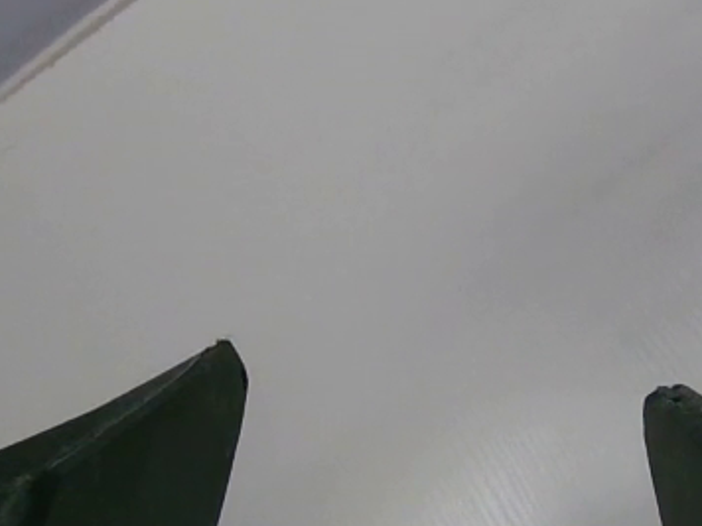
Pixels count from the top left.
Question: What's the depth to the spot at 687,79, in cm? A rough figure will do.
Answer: 39

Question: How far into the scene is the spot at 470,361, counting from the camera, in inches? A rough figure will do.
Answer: 15

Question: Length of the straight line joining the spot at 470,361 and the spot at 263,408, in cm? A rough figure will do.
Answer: 12

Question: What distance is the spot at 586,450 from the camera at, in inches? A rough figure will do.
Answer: 14

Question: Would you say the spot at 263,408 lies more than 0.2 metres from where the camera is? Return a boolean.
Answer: True

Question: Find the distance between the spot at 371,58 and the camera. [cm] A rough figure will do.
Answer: 47

